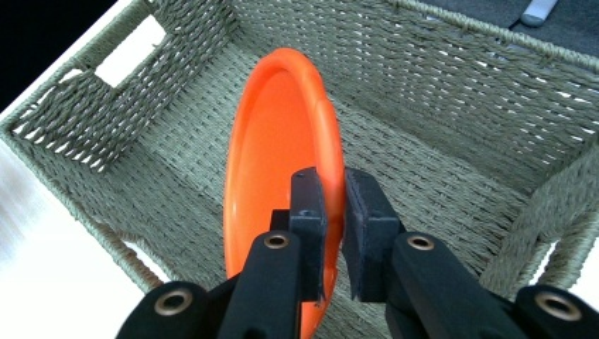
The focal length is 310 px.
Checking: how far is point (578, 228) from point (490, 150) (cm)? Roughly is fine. 14 cm.
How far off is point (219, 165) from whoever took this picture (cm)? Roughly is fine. 33 cm.
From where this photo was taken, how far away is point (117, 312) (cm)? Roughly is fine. 30 cm.
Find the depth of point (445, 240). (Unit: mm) 261 mm.
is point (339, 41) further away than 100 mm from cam Yes.
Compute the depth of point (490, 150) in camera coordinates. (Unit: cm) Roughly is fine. 28 cm.
